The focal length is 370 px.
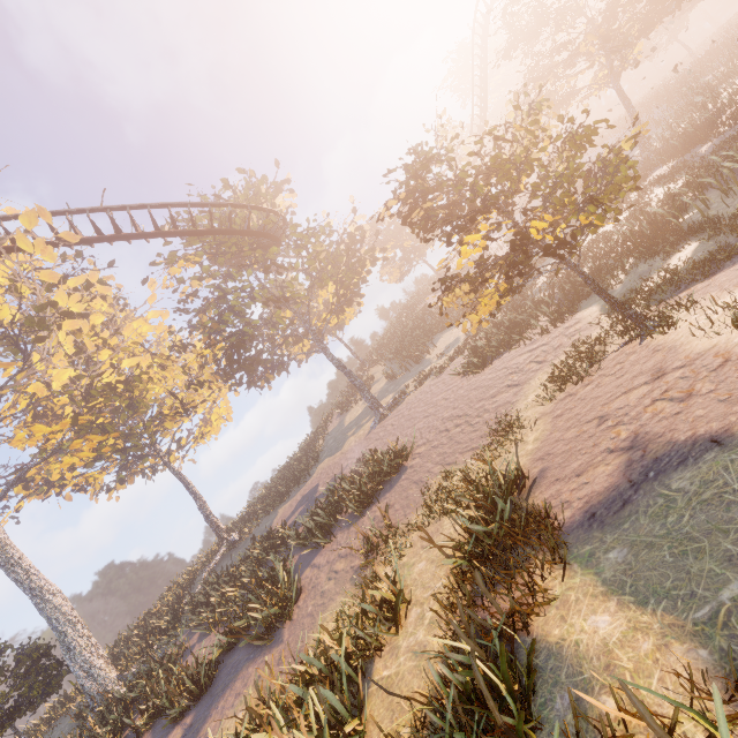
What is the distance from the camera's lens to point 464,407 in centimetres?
1455

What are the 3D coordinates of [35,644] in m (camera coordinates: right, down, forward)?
(-15.49, 12.76, 17.12)

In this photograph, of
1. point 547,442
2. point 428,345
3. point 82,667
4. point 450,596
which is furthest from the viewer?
point 428,345

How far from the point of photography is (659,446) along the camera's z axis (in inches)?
217

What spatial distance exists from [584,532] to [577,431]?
3188 millimetres

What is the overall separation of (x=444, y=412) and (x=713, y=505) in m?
11.7

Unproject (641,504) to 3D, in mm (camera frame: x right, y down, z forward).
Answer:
(3586, 1781, 4852)

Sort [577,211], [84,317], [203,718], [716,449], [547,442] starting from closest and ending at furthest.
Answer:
[716,449] < [577,211] < [547,442] < [203,718] < [84,317]

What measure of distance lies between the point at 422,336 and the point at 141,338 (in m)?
24.2

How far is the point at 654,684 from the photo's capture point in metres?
3.12

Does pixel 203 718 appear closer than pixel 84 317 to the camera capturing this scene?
Yes

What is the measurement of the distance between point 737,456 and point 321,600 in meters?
9.98

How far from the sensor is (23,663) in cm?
1725

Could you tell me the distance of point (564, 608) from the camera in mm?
4477

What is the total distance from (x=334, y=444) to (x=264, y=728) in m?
23.2

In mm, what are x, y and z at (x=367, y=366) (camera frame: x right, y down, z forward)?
(-198, -329, 42156)

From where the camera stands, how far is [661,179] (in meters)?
19.7

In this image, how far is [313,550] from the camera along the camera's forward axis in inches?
552

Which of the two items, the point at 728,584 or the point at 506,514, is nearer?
the point at 728,584

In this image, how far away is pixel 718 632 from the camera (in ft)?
10.0

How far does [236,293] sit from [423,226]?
1420cm

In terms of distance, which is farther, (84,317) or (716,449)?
(84,317)

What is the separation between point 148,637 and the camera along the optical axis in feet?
70.1
